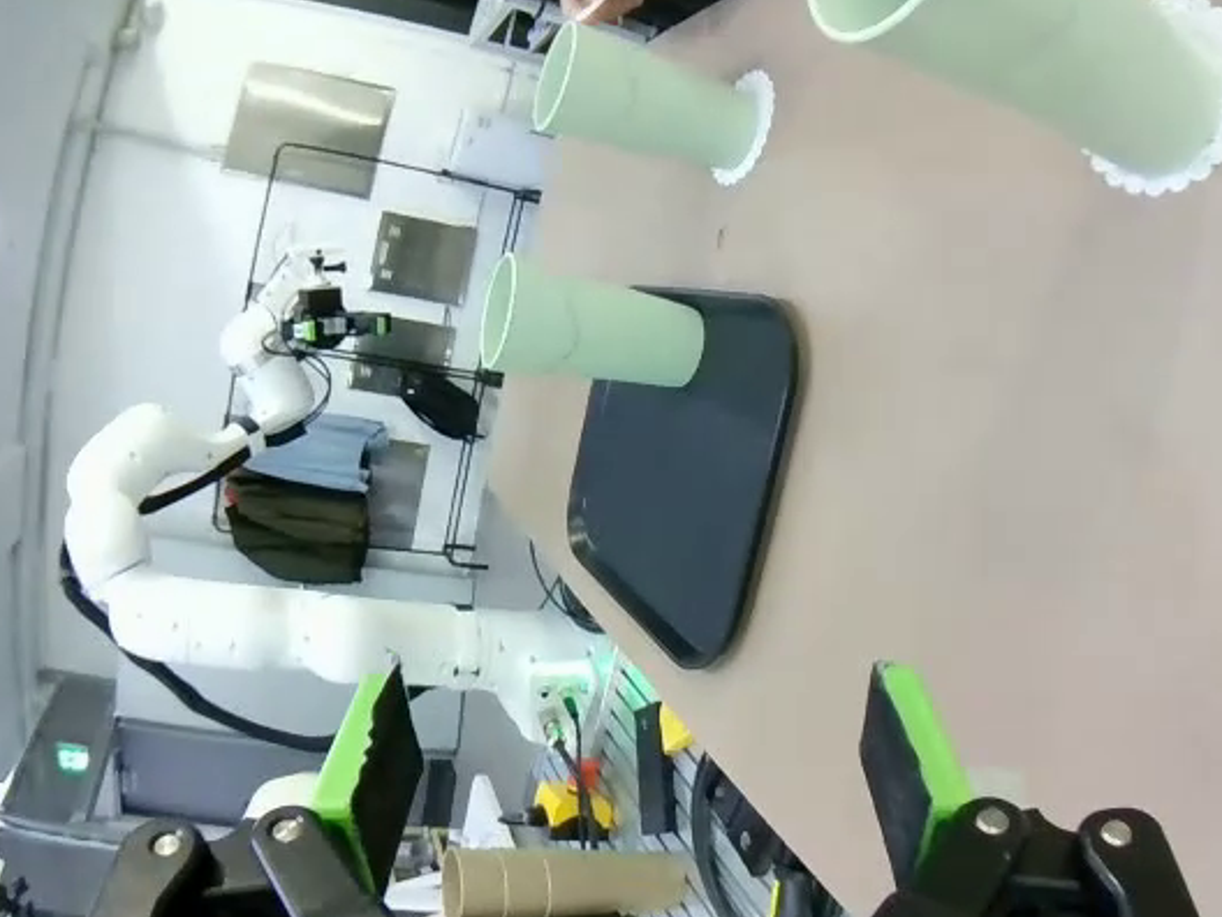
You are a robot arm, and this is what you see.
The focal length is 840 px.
Carrying the cup to the lacy white coaster at (1197, 17) means a horizontal move to the right in the frame.
The answer for where the lacy white coaster at (1197, 17) is vertically in the image relative to the cup is up.
The depth of the lacy white coaster at (1197, 17) relative to the cup, from the camera's perspective: closer.
